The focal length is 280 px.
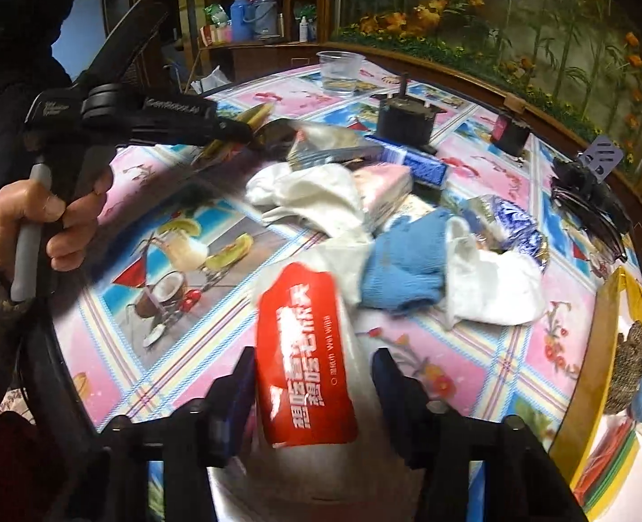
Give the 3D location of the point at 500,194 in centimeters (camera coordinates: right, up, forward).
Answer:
(19.3, 7.5, 24.6)

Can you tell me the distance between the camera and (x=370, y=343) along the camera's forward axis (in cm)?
14.2

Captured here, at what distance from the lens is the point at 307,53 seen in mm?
1223

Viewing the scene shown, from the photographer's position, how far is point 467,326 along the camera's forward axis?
0.491ft

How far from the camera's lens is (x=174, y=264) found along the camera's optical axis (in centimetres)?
17.0

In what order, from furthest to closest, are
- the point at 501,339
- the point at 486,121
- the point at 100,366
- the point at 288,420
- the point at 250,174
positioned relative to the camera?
the point at 486,121, the point at 250,174, the point at 501,339, the point at 100,366, the point at 288,420

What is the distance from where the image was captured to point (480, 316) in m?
0.128

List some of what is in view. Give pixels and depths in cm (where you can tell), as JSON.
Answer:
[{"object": "clear cup", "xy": [340, 71]}, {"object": "desk", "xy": [475, 366], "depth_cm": 13.3}, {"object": "wipes pack", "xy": [305, 357], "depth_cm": 10.0}]

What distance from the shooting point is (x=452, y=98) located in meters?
0.486

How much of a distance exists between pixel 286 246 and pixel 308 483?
14.2 cm

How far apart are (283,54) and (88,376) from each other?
1691 mm

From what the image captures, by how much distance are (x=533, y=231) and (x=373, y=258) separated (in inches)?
5.85

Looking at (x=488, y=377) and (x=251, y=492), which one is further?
(x=488, y=377)

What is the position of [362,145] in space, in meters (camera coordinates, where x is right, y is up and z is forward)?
(0.030, 0.083, 0.184)

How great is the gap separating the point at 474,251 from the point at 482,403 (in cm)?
8.5

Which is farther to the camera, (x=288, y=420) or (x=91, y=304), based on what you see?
(x=91, y=304)

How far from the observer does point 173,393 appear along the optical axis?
11.7 cm

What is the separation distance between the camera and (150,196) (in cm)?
22.0
